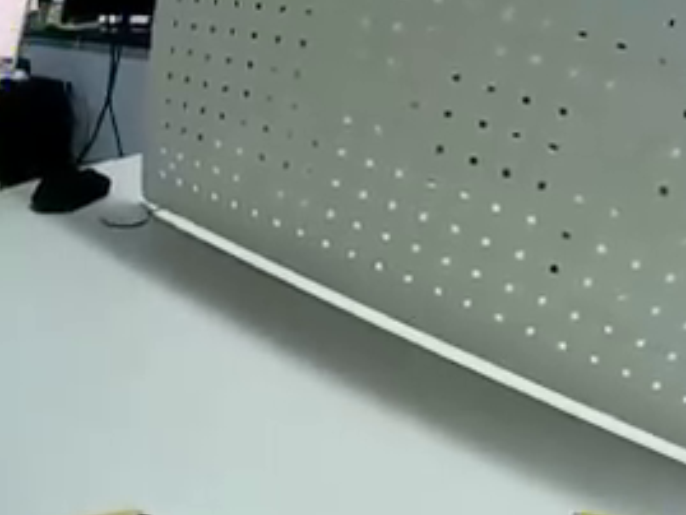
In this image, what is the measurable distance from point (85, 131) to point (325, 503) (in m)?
2.569

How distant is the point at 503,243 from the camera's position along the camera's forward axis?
36.3cm

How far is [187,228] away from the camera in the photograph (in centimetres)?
54.4

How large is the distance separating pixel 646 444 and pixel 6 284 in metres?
0.528

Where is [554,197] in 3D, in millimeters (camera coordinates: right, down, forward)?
(139, -40, 334)

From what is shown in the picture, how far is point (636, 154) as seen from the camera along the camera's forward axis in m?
0.296

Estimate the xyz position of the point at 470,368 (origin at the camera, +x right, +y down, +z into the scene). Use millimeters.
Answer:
(99, 86, 403)

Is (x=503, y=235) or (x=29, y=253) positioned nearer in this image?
(x=503, y=235)

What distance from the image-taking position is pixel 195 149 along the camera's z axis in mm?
497

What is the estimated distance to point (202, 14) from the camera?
446mm

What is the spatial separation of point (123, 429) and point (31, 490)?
0.070 meters

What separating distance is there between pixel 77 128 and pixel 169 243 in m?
2.310

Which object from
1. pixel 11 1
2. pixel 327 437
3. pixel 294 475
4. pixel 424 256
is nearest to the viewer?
pixel 294 475

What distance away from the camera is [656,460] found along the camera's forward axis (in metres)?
0.327

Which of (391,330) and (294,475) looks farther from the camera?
(391,330)

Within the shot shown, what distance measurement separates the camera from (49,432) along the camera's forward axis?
27.2 cm

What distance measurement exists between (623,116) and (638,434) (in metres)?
0.230

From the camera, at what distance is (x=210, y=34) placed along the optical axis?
0.447 metres

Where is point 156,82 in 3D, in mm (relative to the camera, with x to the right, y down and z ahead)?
(-187, -177, 502)

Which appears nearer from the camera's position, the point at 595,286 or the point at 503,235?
the point at 595,286

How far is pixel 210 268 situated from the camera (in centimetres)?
47.5

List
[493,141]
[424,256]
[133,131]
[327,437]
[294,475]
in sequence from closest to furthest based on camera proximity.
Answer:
1. [294,475]
2. [327,437]
3. [493,141]
4. [424,256]
5. [133,131]

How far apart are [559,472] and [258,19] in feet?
1.350
